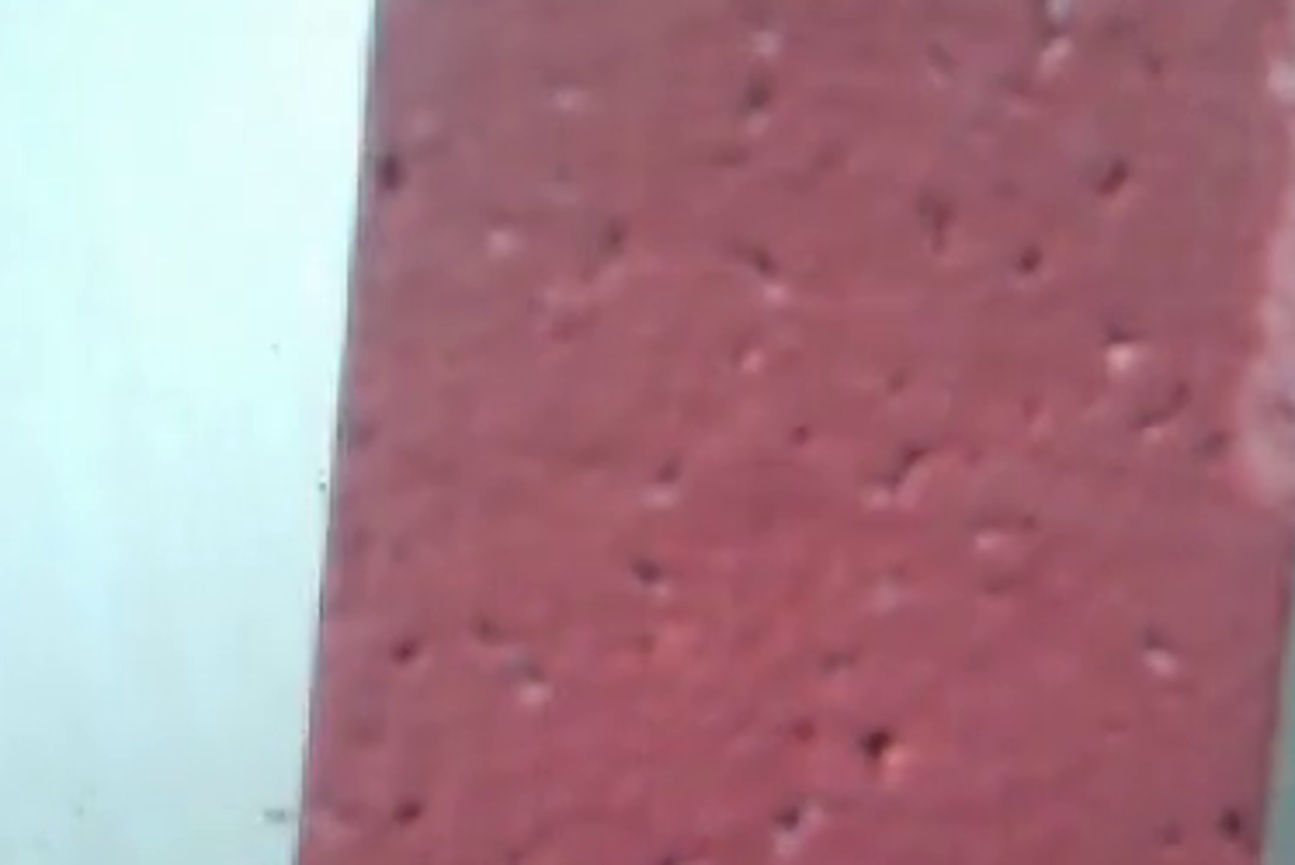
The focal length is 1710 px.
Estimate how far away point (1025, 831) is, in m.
0.084
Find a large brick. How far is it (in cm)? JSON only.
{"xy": [862, 161], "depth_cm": 8.3}
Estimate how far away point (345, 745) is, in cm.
8.4
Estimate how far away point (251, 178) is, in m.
0.366
